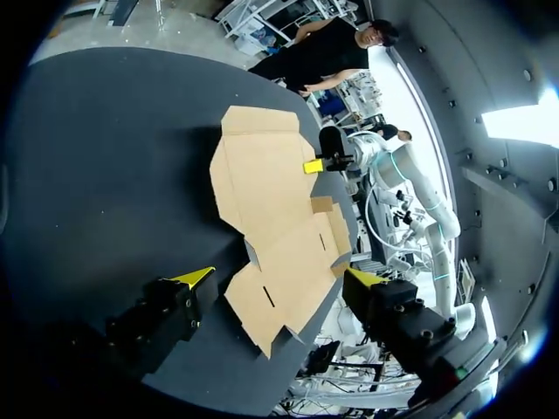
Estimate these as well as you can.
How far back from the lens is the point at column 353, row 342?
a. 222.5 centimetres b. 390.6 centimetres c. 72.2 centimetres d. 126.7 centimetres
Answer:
a. 222.5 centimetres
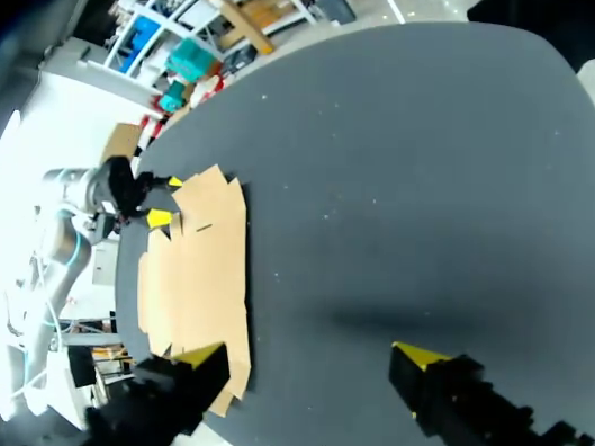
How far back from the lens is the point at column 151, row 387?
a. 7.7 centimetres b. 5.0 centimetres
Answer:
b. 5.0 centimetres
